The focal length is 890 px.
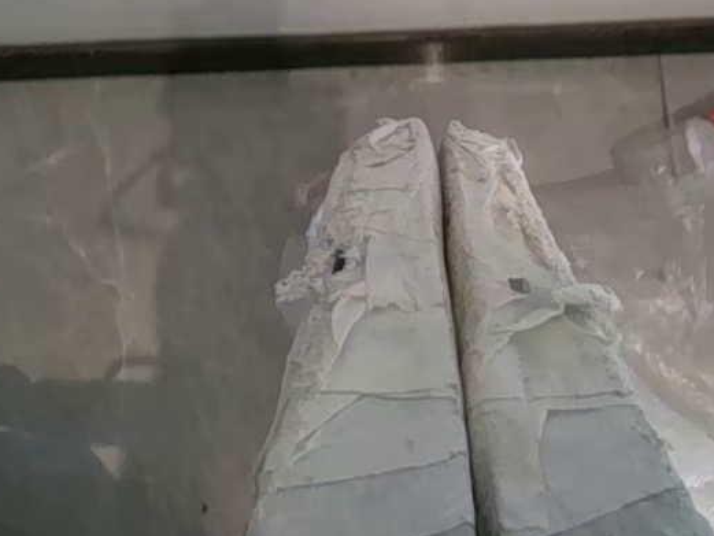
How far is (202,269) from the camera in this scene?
0.685 m

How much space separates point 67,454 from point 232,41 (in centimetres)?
33.5

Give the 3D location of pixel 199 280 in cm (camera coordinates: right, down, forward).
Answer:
(-12.1, 0.9, 68.4)

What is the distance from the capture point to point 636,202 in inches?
24.66

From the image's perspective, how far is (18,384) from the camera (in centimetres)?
67.0

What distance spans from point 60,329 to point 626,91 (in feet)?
1.583

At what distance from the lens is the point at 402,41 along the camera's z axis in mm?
697

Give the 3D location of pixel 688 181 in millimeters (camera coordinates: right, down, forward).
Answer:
(228, -60, 608)

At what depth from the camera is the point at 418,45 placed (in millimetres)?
702

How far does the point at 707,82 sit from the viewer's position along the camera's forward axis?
71.0 centimetres

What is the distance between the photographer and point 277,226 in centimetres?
69.1

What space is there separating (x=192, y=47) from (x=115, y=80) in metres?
0.073

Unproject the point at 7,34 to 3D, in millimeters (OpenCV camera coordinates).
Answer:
(-268, -179, 669)

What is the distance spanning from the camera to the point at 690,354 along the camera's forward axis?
614mm

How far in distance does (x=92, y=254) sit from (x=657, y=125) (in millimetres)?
457

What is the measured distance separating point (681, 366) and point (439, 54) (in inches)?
11.92

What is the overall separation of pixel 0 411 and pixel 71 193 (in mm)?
172

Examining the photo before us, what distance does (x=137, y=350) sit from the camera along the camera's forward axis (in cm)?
67.4
